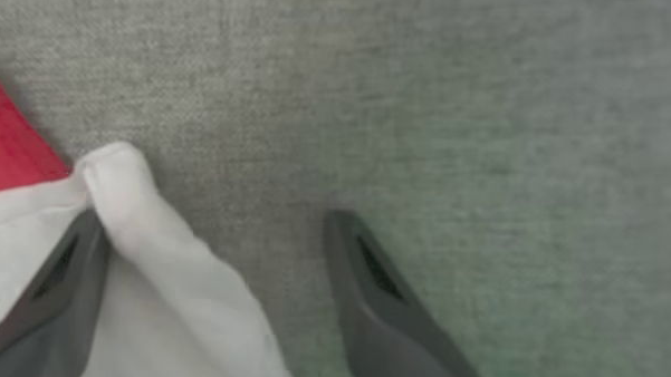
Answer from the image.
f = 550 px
| the spot at pixel (x=208, y=222) distance from lens | 0.09 metres. |
| depth to the spot at pixel (x=197, y=93) | 0.09 metres. |
| est. distance the spot at pixel (x=288, y=29) to the spot at pixel (x=498, y=105) | 0.04 metres. |
| depth at the spot at pixel (x=198, y=56) | 0.09 metres. |
| the spot at pixel (x=208, y=222)–the spot at pixel (x=613, y=189) distance | 0.07 metres. |
| depth of the spot at pixel (x=613, y=189) | 0.10 metres. |
